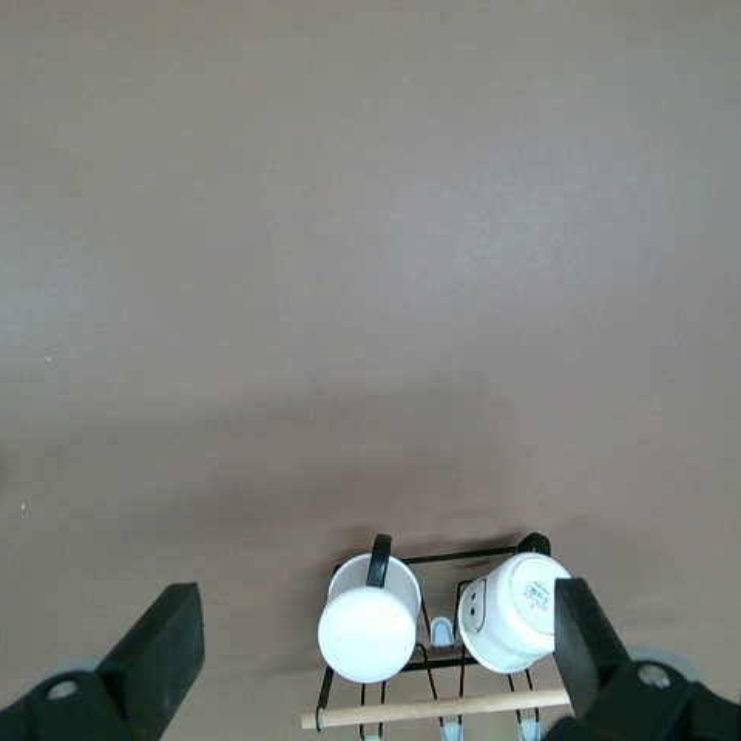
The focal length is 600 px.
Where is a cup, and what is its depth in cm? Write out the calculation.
Pixel: (375, 595)
Endpoints: (360, 681), (381, 534)
Span in the image = √((381 - 360)² + (681 - 534)²) = 148 px
Real span ≈ 12.6 cm
Depth = focal length · real span / span in the image = 600 · 12.6 / 148 = 51.1 cm
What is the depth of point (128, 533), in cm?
66.2
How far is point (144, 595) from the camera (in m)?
0.671
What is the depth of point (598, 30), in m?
0.596
